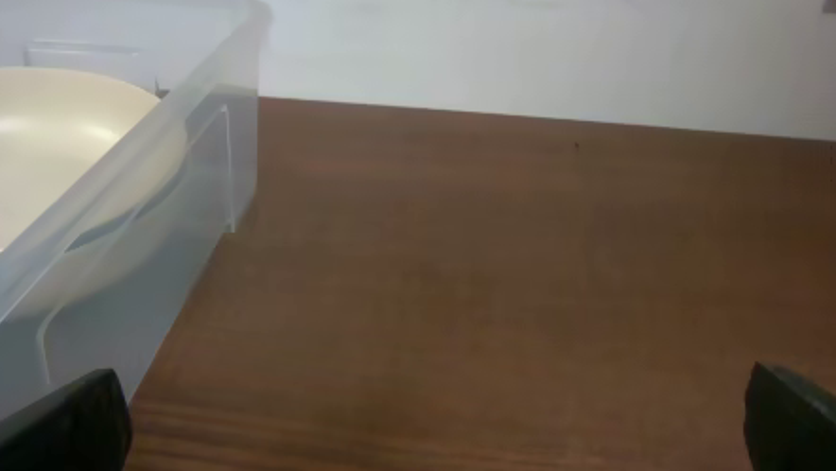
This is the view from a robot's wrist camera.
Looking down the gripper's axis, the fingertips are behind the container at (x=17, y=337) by 71 mm.
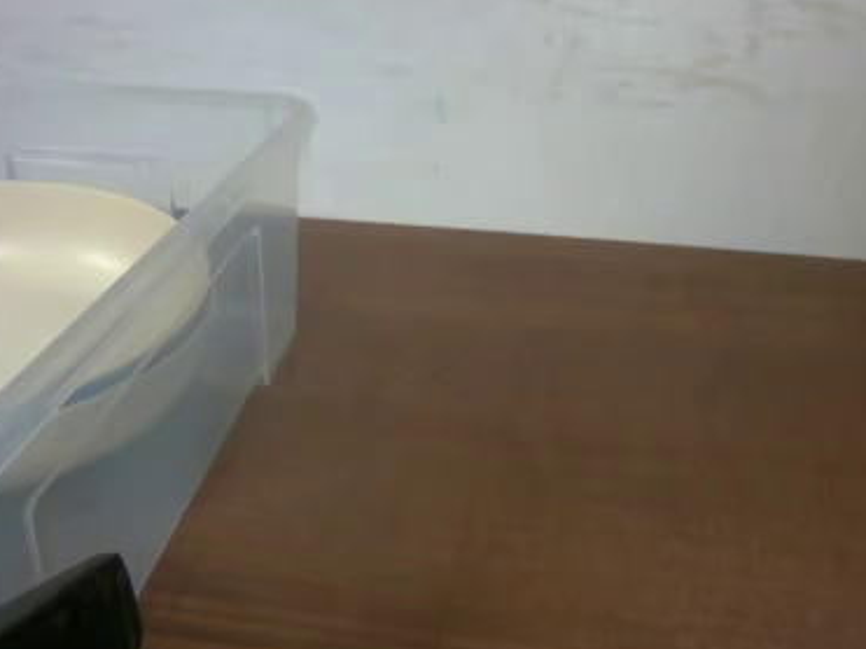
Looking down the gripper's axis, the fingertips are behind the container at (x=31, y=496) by 86 mm.
